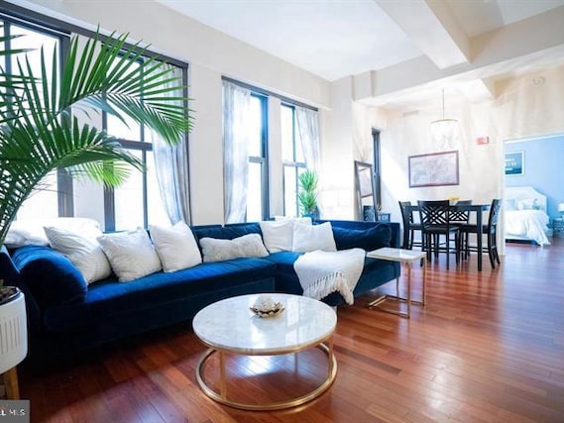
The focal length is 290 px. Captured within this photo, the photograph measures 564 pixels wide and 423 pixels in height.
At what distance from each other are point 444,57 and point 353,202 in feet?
8.09

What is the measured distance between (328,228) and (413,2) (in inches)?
93.4

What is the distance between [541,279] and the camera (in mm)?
3654

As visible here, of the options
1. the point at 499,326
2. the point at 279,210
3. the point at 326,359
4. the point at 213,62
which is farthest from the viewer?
the point at 279,210

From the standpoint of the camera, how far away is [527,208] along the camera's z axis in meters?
7.07

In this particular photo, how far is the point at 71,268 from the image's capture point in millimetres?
1834

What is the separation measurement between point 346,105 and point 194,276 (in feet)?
13.7

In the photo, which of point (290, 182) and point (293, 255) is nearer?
point (293, 255)

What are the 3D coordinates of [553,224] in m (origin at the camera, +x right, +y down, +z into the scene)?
(6.37, 0.30, 7.01)

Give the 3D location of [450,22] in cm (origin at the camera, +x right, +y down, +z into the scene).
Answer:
(194, -218, 342)

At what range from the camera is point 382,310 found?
2771 millimetres

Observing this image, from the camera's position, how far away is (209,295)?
8.04ft

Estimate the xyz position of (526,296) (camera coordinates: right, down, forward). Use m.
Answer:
(2.51, 0.88, 3.06)

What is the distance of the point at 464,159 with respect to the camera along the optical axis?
5700 mm

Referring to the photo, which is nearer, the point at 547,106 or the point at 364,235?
the point at 364,235

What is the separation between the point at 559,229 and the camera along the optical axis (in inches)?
273

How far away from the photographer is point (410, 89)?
4.71m

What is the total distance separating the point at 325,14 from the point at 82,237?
3406 mm

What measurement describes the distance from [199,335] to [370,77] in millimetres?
4927

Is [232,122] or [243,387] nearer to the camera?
[243,387]

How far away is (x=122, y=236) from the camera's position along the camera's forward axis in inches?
95.4

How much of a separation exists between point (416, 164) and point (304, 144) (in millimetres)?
2674

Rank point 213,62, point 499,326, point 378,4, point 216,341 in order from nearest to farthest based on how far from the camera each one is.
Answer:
point 216,341 → point 499,326 → point 378,4 → point 213,62
